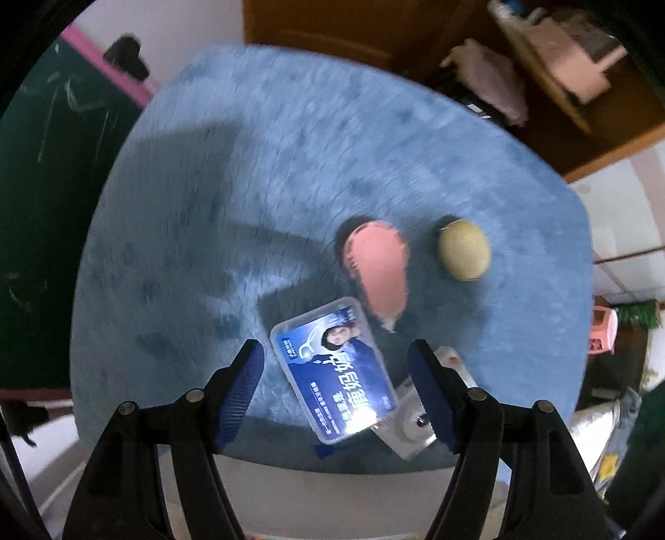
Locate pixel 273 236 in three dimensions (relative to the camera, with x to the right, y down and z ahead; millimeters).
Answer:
(-44, -30, 183)

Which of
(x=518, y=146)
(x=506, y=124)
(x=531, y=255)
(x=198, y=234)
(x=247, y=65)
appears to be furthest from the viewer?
(x=506, y=124)

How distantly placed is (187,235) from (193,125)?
0.11 m

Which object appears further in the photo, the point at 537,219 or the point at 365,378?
the point at 537,219

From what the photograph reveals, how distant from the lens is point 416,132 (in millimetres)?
216

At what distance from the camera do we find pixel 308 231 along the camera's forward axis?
0.19 meters

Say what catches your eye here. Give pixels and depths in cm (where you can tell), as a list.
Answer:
- blue label (334, 369): 14.9 cm
- round yellow case (464, 249): 19.3 cm
- pink brush (380, 270): 17.9 cm
- green chalkboard (42, 145)

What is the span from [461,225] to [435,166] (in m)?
0.07

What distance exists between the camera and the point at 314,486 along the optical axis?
141 millimetres

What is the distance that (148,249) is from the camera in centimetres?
16.4

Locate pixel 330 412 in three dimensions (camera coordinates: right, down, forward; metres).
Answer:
(-0.002, 0.085, 0.145)

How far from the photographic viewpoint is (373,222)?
0.20 metres

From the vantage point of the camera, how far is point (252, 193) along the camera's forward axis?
18.3 cm

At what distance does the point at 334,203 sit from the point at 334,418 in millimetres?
155

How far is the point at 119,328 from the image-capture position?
153 mm

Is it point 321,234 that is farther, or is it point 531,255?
point 531,255

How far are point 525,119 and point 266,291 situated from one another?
0.96 meters

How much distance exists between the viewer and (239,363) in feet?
0.31
